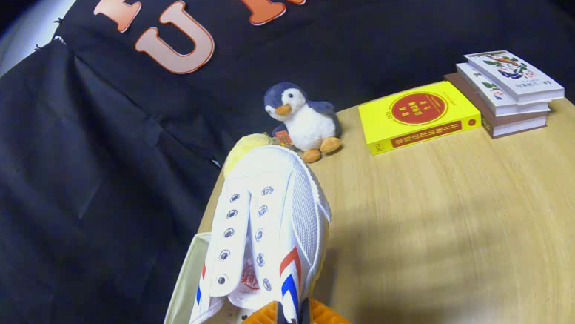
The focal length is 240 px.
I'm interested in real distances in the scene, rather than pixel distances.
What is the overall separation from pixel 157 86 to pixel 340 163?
2.820 feet

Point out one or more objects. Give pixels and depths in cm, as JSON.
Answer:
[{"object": "storage box", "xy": [179, 302], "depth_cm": 29.8}, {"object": "white shoe", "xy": [266, 236], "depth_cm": 14.5}, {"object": "yellow book", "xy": [418, 116], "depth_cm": 47.9}, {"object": "light wooden table", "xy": [477, 236], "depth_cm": 26.7}, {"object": "plush penguin", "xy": [302, 119], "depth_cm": 58.0}]

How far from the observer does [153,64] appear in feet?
2.68

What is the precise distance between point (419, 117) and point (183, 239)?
1.12m

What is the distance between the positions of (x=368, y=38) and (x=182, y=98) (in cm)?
77.4

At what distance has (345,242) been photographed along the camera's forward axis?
39.7 cm

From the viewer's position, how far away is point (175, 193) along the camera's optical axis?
1.09 metres

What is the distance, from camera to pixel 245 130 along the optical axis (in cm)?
104.1

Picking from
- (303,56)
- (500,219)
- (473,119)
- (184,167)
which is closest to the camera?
(500,219)

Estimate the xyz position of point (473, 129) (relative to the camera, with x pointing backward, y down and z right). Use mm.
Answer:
(-406, -101, 393)

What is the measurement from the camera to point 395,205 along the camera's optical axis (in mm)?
397

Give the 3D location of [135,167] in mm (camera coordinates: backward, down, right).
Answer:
(-992, -2, -713)

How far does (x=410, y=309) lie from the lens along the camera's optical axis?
246 millimetres

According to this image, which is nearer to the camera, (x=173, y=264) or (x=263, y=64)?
(x=263, y=64)

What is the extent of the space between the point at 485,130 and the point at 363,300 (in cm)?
45.6

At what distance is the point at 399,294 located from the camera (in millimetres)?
273

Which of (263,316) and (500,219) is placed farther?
(500,219)

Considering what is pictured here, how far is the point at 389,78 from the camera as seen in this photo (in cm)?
65.0
